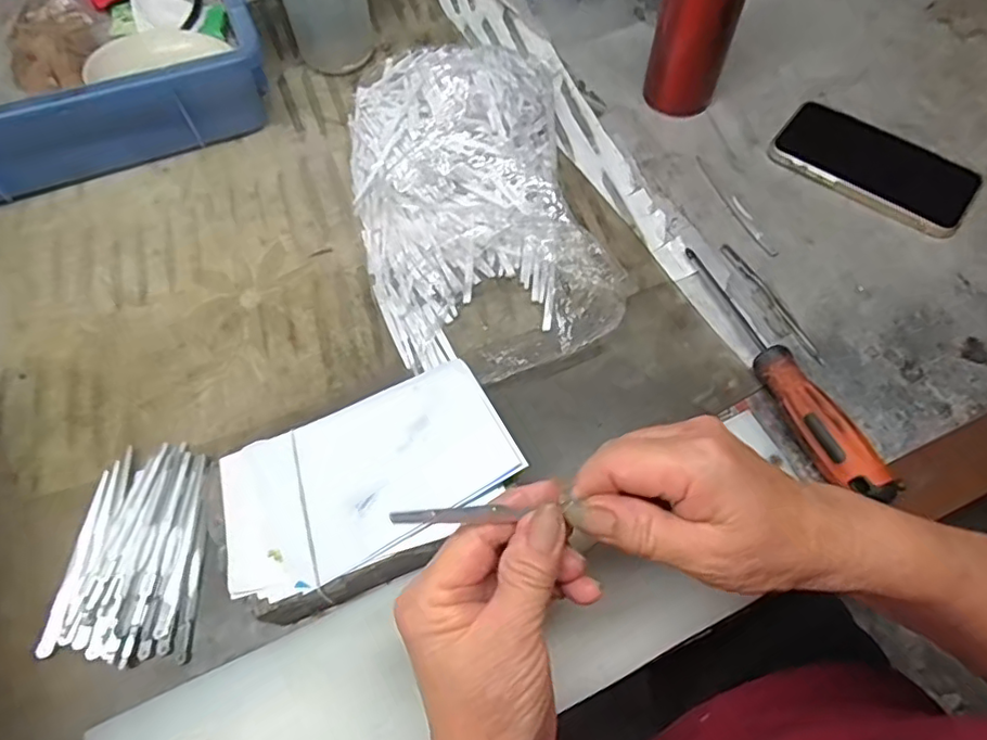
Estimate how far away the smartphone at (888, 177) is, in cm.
48.2
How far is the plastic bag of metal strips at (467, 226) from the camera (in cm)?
44.7
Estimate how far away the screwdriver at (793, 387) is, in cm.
39.0
